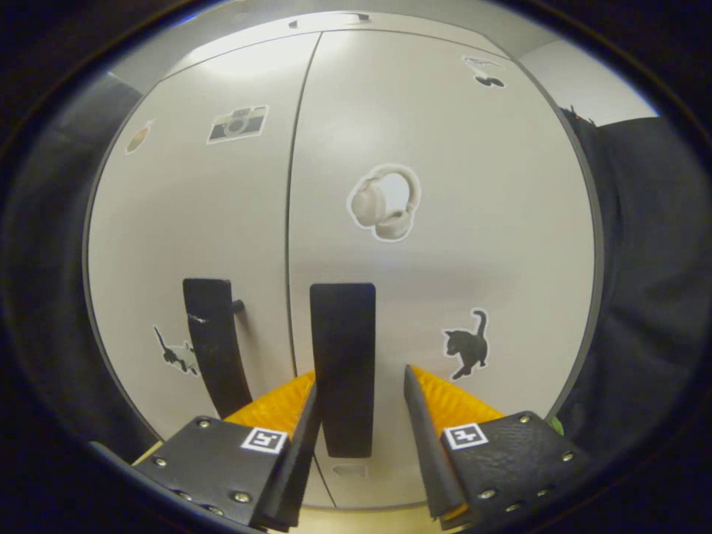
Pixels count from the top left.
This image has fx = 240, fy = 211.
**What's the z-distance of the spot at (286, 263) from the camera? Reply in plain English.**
0.138 metres from the camera.

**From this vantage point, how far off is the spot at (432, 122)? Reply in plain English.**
It's about 0.136 metres away.

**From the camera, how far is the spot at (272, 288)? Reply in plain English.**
Looks like 0.139 metres.

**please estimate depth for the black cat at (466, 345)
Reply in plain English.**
Roughly 0.139 metres from the viewpoint.

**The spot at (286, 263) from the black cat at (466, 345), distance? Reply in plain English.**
Estimated: 0.131 metres.

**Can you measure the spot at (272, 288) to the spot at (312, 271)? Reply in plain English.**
Just about 0.028 metres.

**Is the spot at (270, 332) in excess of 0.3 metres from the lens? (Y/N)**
N

